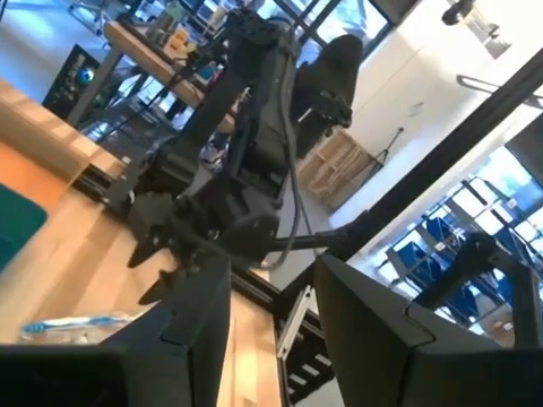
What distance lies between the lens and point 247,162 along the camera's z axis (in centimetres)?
42.1

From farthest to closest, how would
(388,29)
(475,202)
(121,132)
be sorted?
(475,202), (388,29), (121,132)

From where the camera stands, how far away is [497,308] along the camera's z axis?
5.039 metres

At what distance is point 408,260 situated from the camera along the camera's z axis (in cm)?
513.1

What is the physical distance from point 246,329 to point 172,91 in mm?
1411

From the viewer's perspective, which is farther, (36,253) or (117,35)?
(117,35)

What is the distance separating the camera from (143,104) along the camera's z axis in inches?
111.21

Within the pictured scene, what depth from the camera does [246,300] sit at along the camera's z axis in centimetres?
75.9

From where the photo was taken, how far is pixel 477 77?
14.381 ft

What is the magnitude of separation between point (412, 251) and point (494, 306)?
1280 millimetres

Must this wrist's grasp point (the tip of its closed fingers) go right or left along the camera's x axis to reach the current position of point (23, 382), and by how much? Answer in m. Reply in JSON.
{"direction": "left", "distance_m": 0.025}

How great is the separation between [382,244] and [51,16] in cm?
483.6

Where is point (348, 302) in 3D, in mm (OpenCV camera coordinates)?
(17, 22, 82)

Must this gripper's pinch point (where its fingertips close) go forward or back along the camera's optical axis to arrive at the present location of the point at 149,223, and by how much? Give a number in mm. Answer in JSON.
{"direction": "forward", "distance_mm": 289}

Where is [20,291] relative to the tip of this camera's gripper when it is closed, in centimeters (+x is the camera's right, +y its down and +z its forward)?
(-30.6, 8.6, 31.0)

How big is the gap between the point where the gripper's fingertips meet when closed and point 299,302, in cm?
66.4

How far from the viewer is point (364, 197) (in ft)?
16.388

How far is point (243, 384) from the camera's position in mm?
574

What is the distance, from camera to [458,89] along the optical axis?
4552 millimetres

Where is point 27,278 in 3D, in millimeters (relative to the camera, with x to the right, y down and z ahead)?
(-309, 95, 439)

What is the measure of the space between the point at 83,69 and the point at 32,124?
6.326ft

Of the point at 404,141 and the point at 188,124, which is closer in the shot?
the point at 188,124

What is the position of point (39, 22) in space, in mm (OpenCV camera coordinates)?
(-2192, -1714, 3290)

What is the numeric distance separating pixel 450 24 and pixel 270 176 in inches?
191.97

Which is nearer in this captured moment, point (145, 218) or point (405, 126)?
point (145, 218)

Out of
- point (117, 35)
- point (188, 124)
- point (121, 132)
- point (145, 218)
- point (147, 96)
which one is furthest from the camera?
point (147, 96)

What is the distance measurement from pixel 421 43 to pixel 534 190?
92.25 inches
